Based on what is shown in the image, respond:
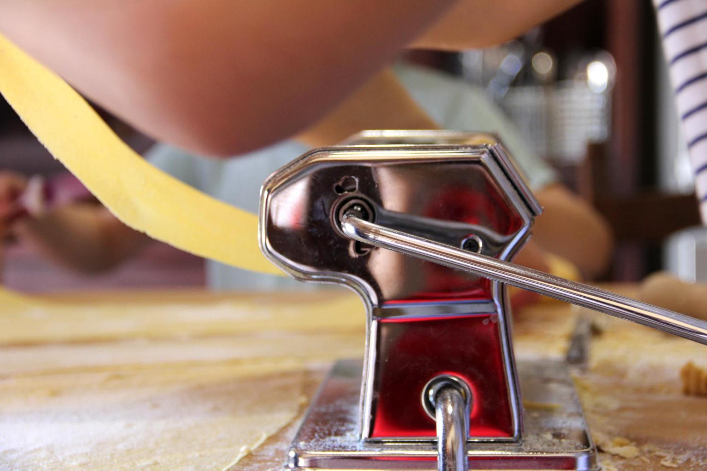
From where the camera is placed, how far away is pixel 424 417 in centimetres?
22

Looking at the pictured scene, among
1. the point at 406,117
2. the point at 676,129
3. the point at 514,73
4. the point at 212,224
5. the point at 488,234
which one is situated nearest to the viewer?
the point at 488,234

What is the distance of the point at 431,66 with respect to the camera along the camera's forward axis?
2158 mm

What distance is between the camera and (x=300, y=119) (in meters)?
0.28

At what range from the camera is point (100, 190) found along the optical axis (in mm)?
253

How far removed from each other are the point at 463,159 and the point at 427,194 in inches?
0.7

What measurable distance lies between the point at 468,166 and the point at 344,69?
3.1 inches

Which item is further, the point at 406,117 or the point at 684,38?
the point at 406,117

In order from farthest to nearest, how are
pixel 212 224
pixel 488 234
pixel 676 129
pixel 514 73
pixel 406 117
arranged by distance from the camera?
1. pixel 514 73
2. pixel 676 129
3. pixel 406 117
4. pixel 212 224
5. pixel 488 234

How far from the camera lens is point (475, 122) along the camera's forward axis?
1278 mm

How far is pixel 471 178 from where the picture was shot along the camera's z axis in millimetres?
209

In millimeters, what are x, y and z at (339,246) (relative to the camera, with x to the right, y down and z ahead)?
(-5, 4, 217)

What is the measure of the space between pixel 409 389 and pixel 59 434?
0.52 feet

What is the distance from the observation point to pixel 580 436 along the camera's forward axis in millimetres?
218

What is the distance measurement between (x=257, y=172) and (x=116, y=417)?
967 mm

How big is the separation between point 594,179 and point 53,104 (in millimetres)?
1160

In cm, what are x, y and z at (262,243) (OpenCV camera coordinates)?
(-3, 0, 21)

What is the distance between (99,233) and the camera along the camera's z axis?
1318mm

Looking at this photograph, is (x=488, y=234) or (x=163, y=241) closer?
(x=488, y=234)

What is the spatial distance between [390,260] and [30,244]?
1.29 m

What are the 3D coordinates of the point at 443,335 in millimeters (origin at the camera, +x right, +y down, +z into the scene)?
(33, 37, 223)

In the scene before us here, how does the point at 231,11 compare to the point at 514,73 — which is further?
the point at 514,73

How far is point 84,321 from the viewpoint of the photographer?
1.93 feet
